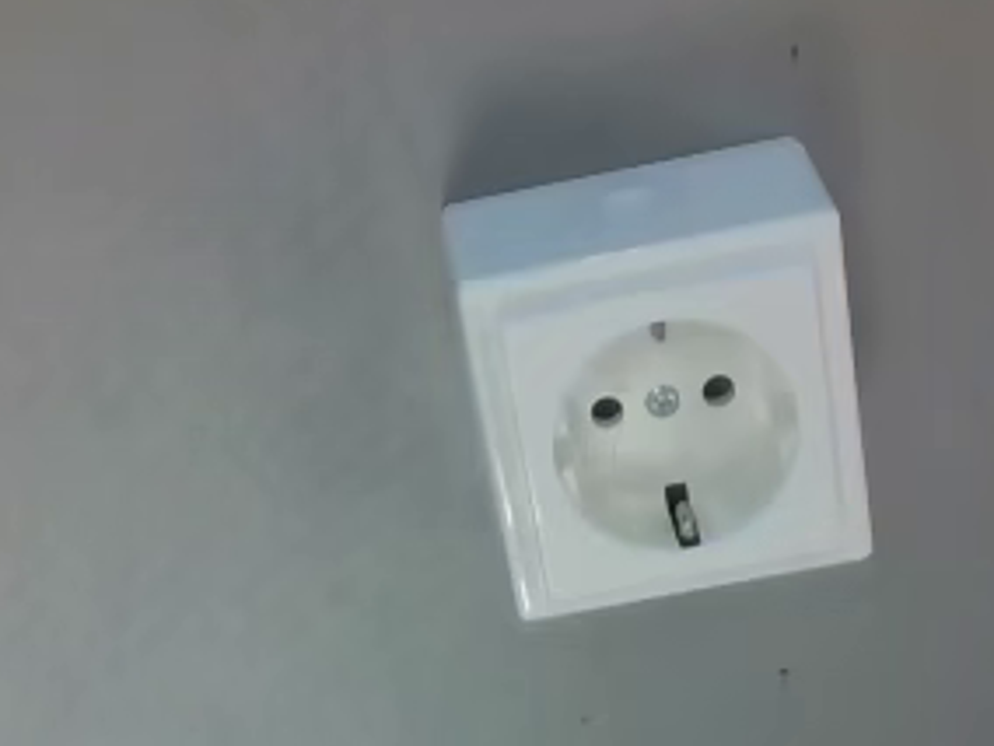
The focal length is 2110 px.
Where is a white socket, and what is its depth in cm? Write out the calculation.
Location: (649, 313)
Endpoints: (632, 173), (706, 587)
Span in pixels = sqrt((706 - 632)**2 + (587 - 173)**2) = 421 px
Physical span ~ 7.3 cm
Distance from the camera = focal length * physical span / span in pixels = 2110 * 7.3 / 421 = 36.6 cm
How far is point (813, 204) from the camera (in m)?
0.34
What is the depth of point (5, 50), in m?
0.36
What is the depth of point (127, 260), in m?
0.38
